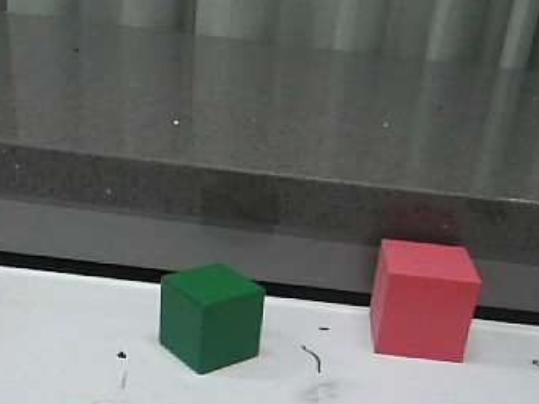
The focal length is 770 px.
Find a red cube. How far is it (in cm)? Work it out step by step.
Pixel: (424, 295)
Endpoints: (418, 357), (431, 243)
Apparent span = √((431 - 418)² + (357 - 243)²) = 115 px
Actual span ≈ 8.0 cm
Depth = focal length · actual span / apparent span = 770 · 8.0 / 115 = 53.6 cm
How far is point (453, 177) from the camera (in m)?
0.57
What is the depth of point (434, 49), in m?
1.10
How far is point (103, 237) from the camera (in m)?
0.58
